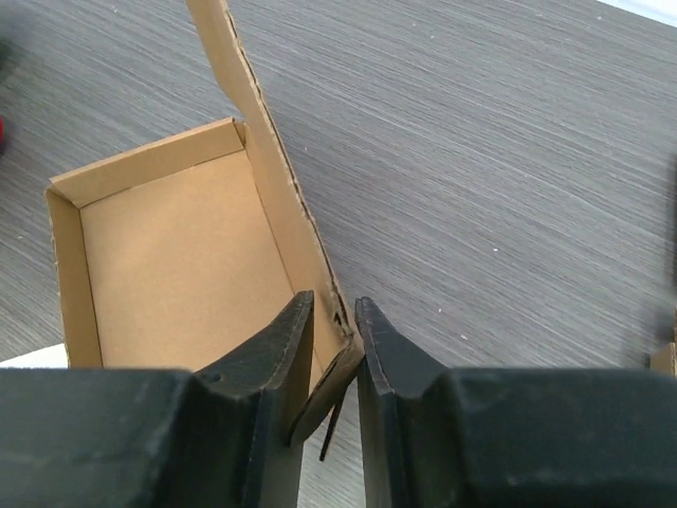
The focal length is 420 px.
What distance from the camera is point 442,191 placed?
11.62 inches

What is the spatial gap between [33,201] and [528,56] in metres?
0.40

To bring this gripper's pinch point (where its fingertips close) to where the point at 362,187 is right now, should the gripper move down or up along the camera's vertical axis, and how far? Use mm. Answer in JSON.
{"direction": "up", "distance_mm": 65}

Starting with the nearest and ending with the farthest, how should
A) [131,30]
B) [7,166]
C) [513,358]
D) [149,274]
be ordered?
1. [513,358]
2. [149,274]
3. [7,166]
4. [131,30]

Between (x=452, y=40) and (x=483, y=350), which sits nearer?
(x=483, y=350)

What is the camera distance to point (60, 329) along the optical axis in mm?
265

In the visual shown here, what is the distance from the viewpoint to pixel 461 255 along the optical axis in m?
0.28

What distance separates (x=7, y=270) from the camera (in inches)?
11.10

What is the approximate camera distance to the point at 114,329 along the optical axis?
0.26 metres

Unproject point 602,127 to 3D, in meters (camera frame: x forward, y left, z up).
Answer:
(0.311, -0.199, 0.096)

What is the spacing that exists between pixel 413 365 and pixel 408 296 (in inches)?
7.32

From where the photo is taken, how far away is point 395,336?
0.10 m

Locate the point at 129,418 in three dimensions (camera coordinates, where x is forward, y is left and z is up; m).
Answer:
(0.032, 0.016, -0.013)

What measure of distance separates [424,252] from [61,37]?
371mm

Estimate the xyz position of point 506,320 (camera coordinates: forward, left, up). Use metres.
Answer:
(0.259, -0.104, -0.042)

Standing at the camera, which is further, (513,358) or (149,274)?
(149,274)

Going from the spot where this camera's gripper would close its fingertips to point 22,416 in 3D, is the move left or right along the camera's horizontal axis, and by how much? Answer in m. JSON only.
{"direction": "left", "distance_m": 0.022}

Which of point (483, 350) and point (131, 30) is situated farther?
point (131, 30)

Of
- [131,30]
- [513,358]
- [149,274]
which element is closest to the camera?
[513,358]

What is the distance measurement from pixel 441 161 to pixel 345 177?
0.07 metres

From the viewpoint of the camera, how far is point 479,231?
28.3 cm

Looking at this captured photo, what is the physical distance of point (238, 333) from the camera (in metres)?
0.26

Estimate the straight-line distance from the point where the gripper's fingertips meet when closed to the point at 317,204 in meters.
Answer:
0.15

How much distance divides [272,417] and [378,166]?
26.2 centimetres

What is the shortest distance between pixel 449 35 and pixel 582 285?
23.3 cm

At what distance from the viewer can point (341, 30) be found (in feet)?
1.17

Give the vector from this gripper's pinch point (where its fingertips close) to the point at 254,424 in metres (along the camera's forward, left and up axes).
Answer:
(-0.096, 0.008, -0.004)
